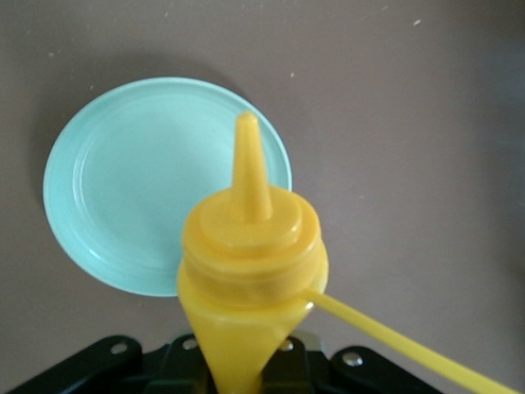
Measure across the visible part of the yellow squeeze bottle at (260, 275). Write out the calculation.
Physical size: about 4.1 cm
Edge pixels: (183, 236), (309, 301)
Size in pixels = sqrt((309 - 183)^2 + (301 - 236)^2) = 142 px
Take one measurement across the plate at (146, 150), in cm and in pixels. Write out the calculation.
Physical size: about 19.4 cm
Edge pixels: (69, 256), (242, 97)
Size in pixels = sqrt((242 - 69)^2 + (256 - 97)^2) = 235 px
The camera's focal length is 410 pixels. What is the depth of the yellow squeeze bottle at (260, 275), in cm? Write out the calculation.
Depth = focal length * physical size / size in pixels = 410 * 4.1 / 142 = 11.8 cm
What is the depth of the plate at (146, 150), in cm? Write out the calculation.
Depth = focal length * physical size / size in pixels = 410 * 19.4 / 235 = 33.8 cm
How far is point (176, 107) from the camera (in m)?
0.331
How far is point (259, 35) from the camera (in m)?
0.340
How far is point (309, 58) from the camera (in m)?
0.360
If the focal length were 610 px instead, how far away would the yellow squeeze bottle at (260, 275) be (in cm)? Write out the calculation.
Depth = focal length * physical size / size in pixels = 610 * 4.1 / 142 = 17.6 cm
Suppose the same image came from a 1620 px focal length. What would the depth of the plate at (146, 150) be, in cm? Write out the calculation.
Depth = focal length * physical size / size in pixels = 1620 * 19.4 / 235 = 133.7 cm
